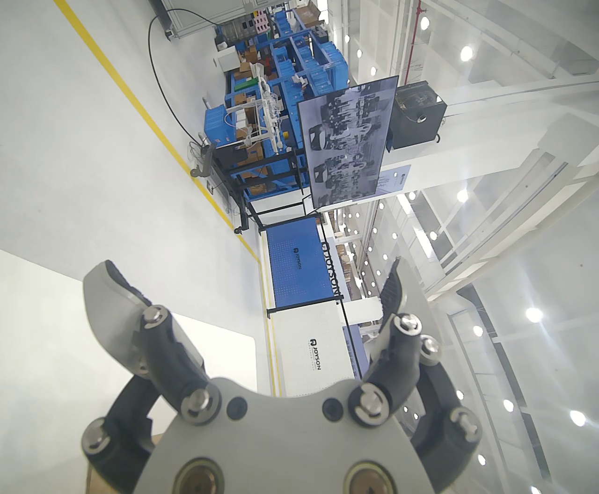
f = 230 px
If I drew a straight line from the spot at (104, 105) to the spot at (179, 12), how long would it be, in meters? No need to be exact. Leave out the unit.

1.5

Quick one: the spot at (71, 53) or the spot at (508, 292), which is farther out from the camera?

spot at (508, 292)

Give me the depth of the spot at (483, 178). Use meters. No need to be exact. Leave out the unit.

3.6

